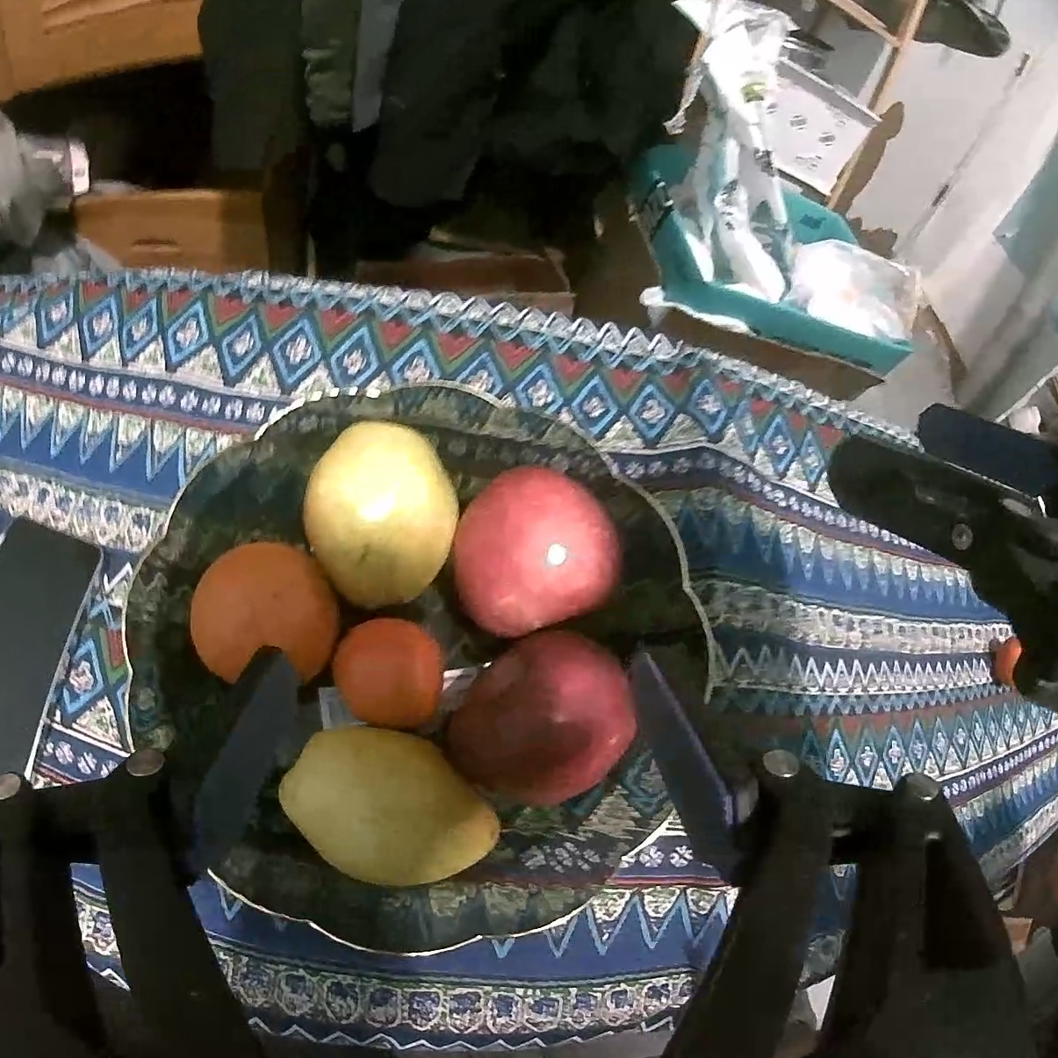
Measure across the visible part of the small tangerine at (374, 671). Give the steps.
Real size ≈ 4.4 cm
Edge pixels: (331, 668), (442, 678)
Size in the image = √((442 − 331)² + (678 − 668)²) = 111 px
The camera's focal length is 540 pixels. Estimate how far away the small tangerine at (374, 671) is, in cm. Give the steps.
Distance = focal length × real size ÷ size in the image = 540 × 4.4 ÷ 111 = 21.4 cm
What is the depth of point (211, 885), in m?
0.171
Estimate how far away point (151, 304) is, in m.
0.284
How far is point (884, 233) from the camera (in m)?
1.247
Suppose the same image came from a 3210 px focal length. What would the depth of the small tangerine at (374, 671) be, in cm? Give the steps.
Distance = focal length × real size ÷ size in the image = 3210 × 4.4 ÷ 111 = 127.2 cm
